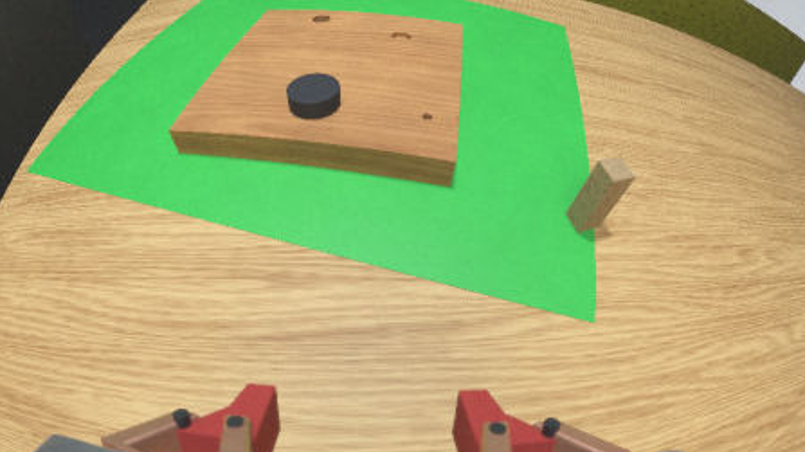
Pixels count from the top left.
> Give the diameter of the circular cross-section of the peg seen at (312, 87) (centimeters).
4 centimeters
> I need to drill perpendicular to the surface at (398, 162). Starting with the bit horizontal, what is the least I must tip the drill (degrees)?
1 degree
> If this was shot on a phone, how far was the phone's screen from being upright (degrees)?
55 degrees
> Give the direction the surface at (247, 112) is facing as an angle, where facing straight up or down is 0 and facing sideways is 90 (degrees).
0 degrees
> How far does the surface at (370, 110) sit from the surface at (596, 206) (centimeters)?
17 centimeters
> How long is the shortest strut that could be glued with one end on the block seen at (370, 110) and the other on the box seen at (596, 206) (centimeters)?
8 centimeters
